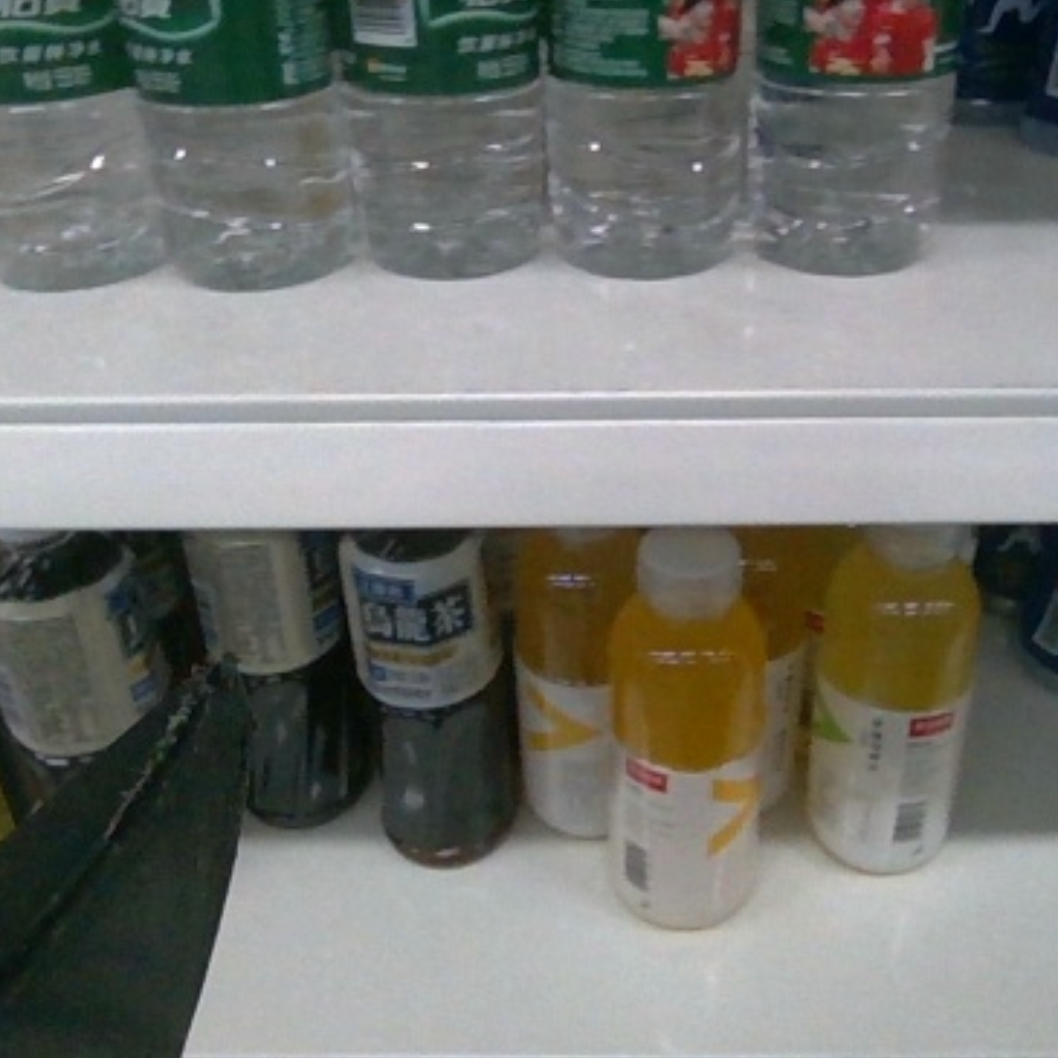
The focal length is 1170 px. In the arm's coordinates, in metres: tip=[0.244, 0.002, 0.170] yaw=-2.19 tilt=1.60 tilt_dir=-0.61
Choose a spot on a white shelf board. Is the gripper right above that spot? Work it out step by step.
White shelf board: pixel (215, 386)
Going straight down, the gripper lands: below the image
Gap right in the image ≈ -0.118 m
Gap up in the image ≈ 0.212 m
Image right, in the arm's axes = (cos(yaw), sin(yaw)) = (cos(-2.19), sin(-2.19)) = (-0.580, -0.814)
Image up, in the arm's axes = (-sin(yaw), cos(yaw)) = (0.814, -0.580)
Move = gap right · image right + gap up · image up = -0.118 · (-0.580, -0.814) + 0.212 · (0.814, -0.580) = (0.241, -0.027) m
Target = tip + move = (0.244, 0.002) + (0.241, -0.027) = (0.485, -0.025) m
Length of the move = √(0.241² + (-0.027)²) = 0.243 m
Lined up (within 0.02 m)? 0.243 ≥ 0.02, so no
